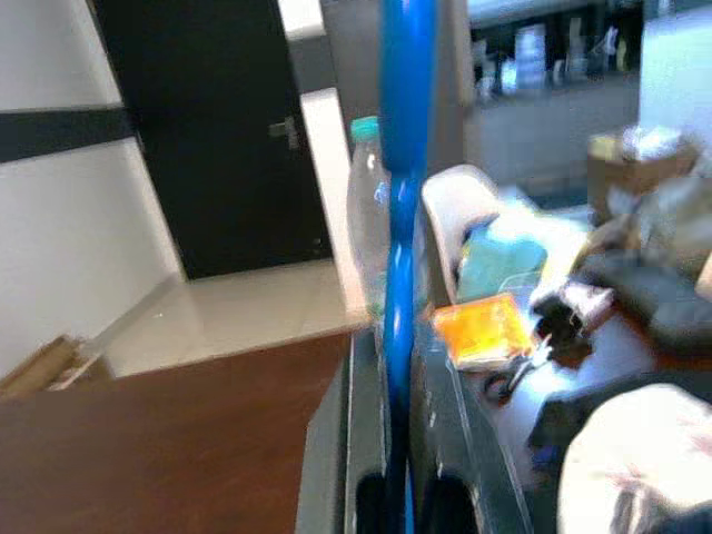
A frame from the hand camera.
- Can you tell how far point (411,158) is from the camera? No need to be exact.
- 9 centimetres.
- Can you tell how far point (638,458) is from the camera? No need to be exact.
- 29 centimetres.
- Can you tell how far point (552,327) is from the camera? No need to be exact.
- 55 centimetres.
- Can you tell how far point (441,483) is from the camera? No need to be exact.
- 7 centimetres.
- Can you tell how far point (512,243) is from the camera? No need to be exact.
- 121 centimetres.
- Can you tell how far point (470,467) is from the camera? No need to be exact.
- 7 centimetres.
